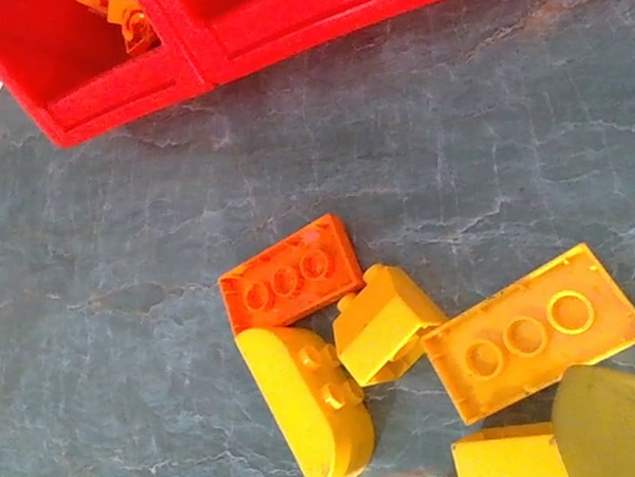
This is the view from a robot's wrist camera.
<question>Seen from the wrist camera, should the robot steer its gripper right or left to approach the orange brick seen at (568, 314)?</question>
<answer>right</answer>
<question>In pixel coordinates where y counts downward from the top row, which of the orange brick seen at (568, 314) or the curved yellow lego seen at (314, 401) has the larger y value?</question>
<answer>the curved yellow lego</answer>
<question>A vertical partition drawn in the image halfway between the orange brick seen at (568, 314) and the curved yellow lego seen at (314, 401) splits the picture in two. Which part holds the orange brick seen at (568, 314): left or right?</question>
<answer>right</answer>
